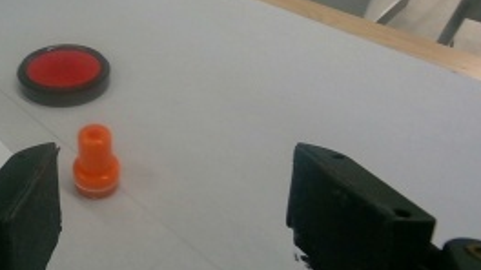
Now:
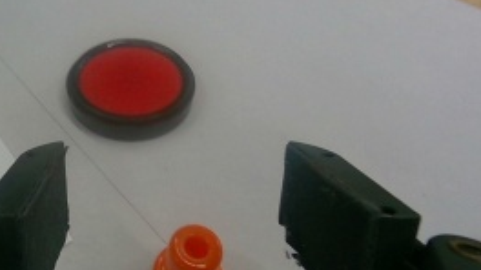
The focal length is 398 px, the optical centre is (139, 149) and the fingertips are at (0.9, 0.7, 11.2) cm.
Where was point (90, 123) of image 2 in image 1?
[37, 97]
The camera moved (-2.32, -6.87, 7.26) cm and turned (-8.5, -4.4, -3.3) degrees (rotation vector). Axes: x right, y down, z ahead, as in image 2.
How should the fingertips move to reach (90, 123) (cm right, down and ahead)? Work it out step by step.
Same point in image 1: (37, 97)
Lens distortion: small
Corrected for the turn = (37, 97) rotated by (8.5, 4.4, 3.3) degrees = (71, 32)
Parallax in y = 32 - 123 = -91 px
Pixels from centre = 32 - 149 = -117 px
Depth = (focal length * move down - pixels from centre * move ahead) / parallax = (398 * (-6.87) - (-117) * 7.26) / (-91) = (-2734.26 - (-849.42)) / (-91) = -1884.84 / (-91) = 20.7 cm
Right of the camera = (x - centre x) * depth / focal length = (90 - 139) * 20.7 / 398 = -2.5 cm
Down from the camera = (y - centre y) * depth / focal length = (123 - 149) * 20.7 / 398 = -1.4 cm
Offset = (right, down, depth) - fingertips = (-2.5, -1.4, 20.7) - (0.9, 0.7, 11.2) = (-3.4, -2.1, 9.5) cm
Is that point where the fingertips would close? no
